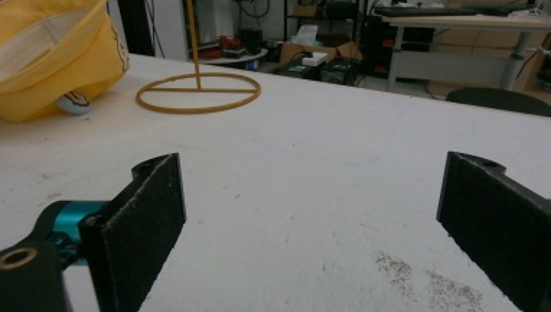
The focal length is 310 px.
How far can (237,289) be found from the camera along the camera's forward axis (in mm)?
151

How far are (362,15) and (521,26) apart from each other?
1735 mm

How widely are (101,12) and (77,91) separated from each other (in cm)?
9.1

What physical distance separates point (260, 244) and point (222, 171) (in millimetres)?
85

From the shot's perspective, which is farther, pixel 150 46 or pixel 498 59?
pixel 498 59

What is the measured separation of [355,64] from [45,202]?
77.49 inches

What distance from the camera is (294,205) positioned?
20.7cm

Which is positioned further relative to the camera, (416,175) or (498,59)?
(498,59)

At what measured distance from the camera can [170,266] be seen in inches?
6.43

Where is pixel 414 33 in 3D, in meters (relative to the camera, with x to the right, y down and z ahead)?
(1.052, -0.922, 2.351)

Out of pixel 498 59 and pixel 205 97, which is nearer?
pixel 205 97

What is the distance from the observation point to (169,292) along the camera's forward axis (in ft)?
0.492

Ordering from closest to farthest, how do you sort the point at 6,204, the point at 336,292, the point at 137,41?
the point at 336,292, the point at 6,204, the point at 137,41

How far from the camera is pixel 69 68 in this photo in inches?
12.41

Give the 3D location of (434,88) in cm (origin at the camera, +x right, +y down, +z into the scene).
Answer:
(123.5, -52.0, 240.9)

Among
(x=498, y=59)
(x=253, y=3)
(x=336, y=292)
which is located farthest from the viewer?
(x=253, y=3)

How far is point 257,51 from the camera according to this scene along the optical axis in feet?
7.833

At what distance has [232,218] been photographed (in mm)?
196

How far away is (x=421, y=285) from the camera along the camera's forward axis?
0.152 metres

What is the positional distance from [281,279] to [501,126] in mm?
293

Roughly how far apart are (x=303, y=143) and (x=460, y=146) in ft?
0.462

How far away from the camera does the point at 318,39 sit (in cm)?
257.3

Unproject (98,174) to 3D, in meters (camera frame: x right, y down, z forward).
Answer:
(-0.136, 0.014, 0.242)
